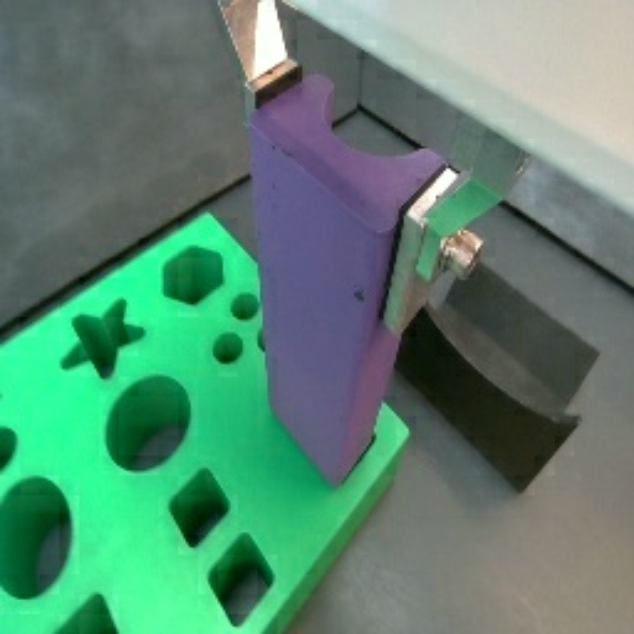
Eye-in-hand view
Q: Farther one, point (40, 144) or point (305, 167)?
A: Seen from the camera, of point (40, 144) and point (305, 167) the further one is point (40, 144).
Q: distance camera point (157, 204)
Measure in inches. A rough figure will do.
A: Judging by eye, point (157, 204) is 16 in from the camera.
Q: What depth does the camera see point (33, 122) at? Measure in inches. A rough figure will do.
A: The distance from the camera to point (33, 122) is 14 in.
